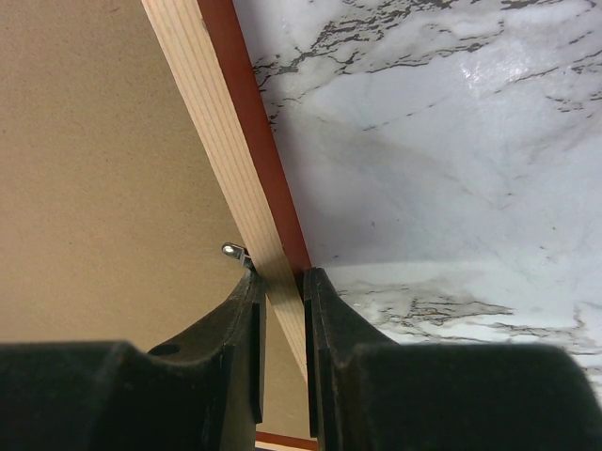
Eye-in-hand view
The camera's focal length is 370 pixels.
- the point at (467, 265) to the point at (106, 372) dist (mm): 132
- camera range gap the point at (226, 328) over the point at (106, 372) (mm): 53
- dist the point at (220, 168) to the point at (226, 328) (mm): 49
